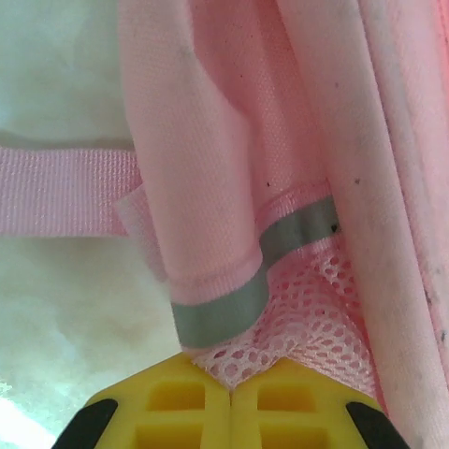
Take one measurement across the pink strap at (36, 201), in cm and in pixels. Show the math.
Actual size ≈ 2.5 cm
Edge pixels: (36, 235), (38, 150)
Size in pixels = √((38 − 36)² + (235 − 150)²) = 85 px
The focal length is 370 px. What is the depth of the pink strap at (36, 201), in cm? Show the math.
Depth = focal length × actual size ÷ size in pixels = 370 × 2.5 ÷ 85 = 10.9 cm
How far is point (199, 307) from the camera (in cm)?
6.9
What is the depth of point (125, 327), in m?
0.129
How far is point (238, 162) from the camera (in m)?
0.070
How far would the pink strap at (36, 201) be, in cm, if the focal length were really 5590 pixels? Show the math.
Depth = focal length × actual size ÷ size in pixels = 5590 × 2.5 ÷ 85 = 164.4 cm
